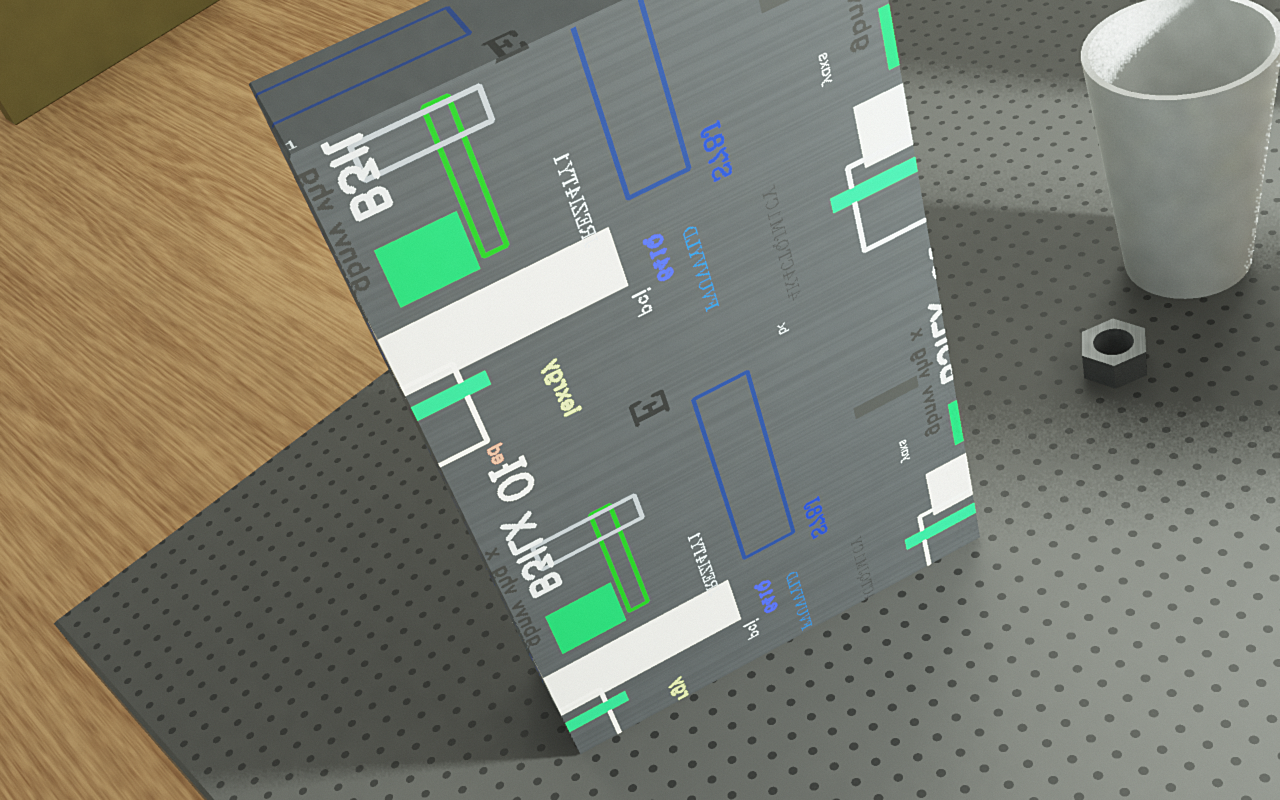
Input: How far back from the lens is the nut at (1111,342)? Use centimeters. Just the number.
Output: 67.9
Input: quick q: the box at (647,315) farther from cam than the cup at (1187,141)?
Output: No
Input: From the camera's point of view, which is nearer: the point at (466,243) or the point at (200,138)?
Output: point at (466,243)
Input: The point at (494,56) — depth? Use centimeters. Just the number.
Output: 42.9
